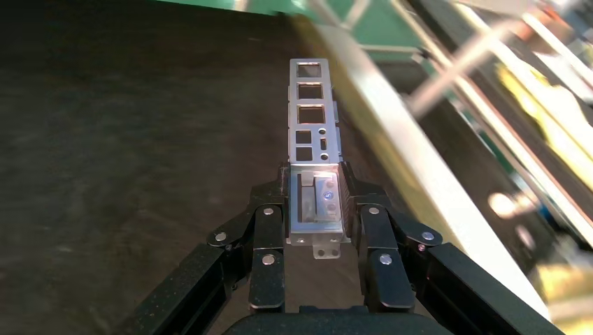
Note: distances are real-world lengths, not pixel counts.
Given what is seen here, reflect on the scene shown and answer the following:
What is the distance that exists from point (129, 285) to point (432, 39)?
1.045 meters

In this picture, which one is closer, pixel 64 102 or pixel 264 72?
pixel 64 102

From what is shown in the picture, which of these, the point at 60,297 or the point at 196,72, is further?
the point at 196,72

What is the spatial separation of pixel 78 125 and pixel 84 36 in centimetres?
9.0

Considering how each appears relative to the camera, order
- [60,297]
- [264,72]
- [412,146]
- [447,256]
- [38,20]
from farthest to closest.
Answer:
[412,146], [264,72], [38,20], [60,297], [447,256]

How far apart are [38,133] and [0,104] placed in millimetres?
30

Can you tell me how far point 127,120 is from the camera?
24.2 cm

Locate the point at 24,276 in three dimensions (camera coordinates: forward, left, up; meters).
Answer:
(0.170, 0.154, -0.059)

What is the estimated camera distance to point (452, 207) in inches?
18.35

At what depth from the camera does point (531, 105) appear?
0.770 m

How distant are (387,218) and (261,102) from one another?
23.7 cm

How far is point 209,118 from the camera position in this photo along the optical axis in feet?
0.918

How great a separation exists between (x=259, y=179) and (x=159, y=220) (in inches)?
3.64

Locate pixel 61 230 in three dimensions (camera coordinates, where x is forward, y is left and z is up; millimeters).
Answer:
(188, 147, -37)

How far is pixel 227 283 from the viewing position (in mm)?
104

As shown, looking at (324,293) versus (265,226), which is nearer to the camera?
(265,226)

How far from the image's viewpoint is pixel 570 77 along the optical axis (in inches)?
48.68

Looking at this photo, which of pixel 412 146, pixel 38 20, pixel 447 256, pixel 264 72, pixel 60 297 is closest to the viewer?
pixel 447 256

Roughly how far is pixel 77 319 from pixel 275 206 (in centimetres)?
14.4

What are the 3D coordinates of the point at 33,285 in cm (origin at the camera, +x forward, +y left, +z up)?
(17.0, 14.9, -6.5)

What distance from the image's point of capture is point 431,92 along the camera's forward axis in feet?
2.425

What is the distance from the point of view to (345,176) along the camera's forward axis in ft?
0.486

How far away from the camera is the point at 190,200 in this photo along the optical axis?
0.236m
